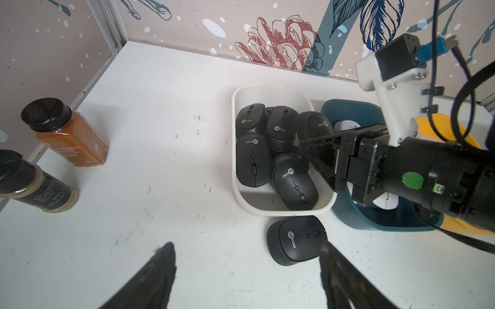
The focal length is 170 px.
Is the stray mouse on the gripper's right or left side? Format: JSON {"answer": "right"}
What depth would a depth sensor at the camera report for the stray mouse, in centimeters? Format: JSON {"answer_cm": 25.2}
